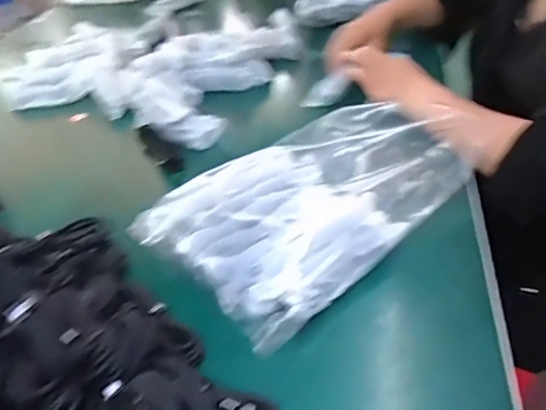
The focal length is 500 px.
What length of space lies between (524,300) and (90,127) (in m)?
0.688

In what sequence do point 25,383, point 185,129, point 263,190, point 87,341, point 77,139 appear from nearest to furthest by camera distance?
point 25,383 → point 87,341 → point 263,190 → point 185,129 → point 77,139

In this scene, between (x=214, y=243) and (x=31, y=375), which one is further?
(x=214, y=243)

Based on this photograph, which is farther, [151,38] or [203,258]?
[151,38]

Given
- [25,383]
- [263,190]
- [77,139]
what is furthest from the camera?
[77,139]

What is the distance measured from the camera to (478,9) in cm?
70.7

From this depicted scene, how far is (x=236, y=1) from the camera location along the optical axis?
51.68 inches

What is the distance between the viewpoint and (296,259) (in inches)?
16.84

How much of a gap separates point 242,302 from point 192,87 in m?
0.446

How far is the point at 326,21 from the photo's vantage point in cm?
97.2

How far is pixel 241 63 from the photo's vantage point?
2.723ft

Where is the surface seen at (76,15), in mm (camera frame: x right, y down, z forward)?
(-499, -478, 1264)

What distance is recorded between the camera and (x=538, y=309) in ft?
2.130

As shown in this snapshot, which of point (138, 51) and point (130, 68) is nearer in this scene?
point (130, 68)

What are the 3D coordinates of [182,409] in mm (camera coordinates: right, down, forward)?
(-61, 139, 340)

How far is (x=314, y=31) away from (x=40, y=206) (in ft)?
2.040

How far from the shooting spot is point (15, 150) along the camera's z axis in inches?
30.22

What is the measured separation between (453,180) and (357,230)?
0.491 ft

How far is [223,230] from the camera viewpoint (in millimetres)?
476

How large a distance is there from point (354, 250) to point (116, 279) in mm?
220

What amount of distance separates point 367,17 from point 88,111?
469 mm

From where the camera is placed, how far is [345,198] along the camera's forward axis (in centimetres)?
49.3

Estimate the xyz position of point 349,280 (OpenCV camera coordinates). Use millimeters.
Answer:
(67, 66, 437)
